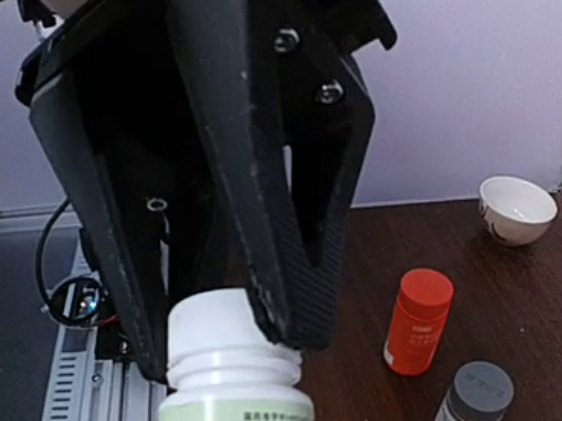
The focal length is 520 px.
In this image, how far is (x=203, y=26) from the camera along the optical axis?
9.7 centimetres

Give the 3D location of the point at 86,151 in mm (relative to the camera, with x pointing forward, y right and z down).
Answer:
(109, -43, -13)

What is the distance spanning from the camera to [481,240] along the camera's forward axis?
708 mm

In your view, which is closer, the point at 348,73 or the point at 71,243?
the point at 348,73

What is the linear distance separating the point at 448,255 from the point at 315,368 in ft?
0.878

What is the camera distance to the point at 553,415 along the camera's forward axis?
0.464 meters

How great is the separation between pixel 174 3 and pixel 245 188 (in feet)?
0.151

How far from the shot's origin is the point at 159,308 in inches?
4.18

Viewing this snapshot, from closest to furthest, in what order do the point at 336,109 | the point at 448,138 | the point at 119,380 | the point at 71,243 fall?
the point at 336,109 < the point at 119,380 < the point at 71,243 < the point at 448,138

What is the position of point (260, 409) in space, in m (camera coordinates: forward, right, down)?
(0.079, -0.003, 0.032)

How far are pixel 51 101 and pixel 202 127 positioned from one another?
4.7 cm

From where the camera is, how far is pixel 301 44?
0.363 feet

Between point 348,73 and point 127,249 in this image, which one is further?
point 348,73

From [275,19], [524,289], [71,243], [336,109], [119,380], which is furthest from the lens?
[71,243]

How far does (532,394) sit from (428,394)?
12.0 centimetres

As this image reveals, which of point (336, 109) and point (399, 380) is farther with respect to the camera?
point (399, 380)

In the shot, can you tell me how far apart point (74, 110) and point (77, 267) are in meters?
0.584

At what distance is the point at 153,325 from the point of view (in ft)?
0.331

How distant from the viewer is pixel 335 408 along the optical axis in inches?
18.96

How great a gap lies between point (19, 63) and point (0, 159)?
155mm

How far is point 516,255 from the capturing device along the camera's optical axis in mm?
684

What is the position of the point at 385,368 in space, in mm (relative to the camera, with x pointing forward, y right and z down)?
(523, 112, 165)

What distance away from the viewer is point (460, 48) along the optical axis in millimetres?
721
